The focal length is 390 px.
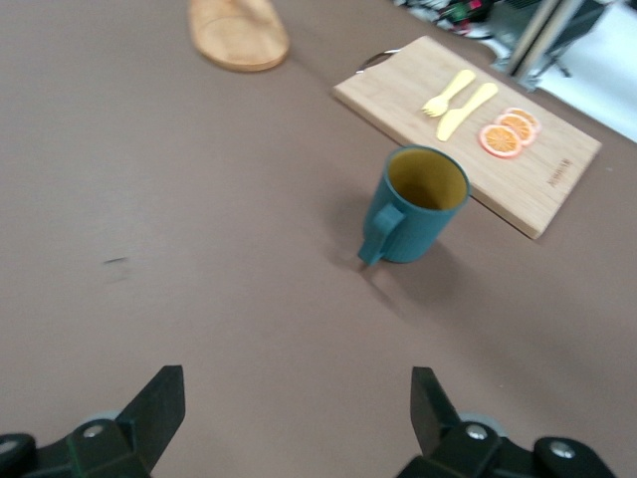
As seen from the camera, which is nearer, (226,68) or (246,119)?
(246,119)

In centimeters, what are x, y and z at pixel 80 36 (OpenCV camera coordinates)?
(-33.7, -28.9, 53.4)

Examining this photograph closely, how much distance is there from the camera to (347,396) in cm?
33.2

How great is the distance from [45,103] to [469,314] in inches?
21.36

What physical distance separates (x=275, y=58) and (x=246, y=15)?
0.116 metres

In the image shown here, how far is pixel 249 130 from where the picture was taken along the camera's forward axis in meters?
0.485

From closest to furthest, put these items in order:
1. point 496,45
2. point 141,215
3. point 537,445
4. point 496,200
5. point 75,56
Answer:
point 537,445 → point 141,215 → point 496,200 → point 75,56 → point 496,45

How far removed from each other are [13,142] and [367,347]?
43.8 centimetres

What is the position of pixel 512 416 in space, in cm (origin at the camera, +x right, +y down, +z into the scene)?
(17.2, 15.6, 34.5)

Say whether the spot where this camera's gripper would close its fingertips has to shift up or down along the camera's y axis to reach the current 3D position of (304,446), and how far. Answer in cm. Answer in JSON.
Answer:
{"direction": "down", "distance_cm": 10.0}

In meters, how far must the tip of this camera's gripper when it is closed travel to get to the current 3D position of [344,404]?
0.183

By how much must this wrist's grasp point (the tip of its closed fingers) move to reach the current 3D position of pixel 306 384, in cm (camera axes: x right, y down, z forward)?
(-0.3, 6.0, 16.8)

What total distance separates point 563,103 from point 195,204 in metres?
0.615

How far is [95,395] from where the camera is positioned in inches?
11.88

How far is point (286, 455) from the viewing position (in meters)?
0.301

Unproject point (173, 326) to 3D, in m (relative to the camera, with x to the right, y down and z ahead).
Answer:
(-0.131, 0.073, 0.341)

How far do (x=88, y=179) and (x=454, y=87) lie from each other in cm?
50.2

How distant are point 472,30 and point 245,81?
1.578 ft

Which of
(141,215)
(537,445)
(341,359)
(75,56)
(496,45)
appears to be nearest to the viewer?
(537,445)

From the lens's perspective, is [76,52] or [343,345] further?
[76,52]

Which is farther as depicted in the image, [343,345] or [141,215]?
[141,215]

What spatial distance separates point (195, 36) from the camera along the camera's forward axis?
558 millimetres

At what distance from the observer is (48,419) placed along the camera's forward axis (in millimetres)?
289

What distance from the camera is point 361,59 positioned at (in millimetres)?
608

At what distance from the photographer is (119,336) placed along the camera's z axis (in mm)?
329

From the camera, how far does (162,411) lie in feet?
0.430

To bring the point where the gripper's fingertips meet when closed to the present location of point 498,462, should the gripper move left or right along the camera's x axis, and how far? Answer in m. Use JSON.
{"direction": "right", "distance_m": 0.055}
